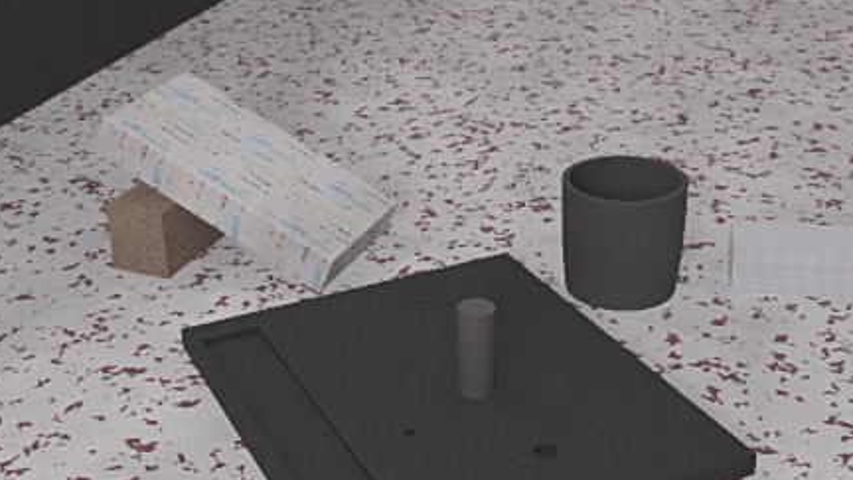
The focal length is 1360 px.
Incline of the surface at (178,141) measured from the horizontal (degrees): 25
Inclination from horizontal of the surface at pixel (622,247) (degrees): 88
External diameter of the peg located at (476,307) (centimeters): 1.6
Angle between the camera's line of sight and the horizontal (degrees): 26
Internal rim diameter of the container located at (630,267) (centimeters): 5.4
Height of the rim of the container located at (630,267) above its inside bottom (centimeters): 5.6
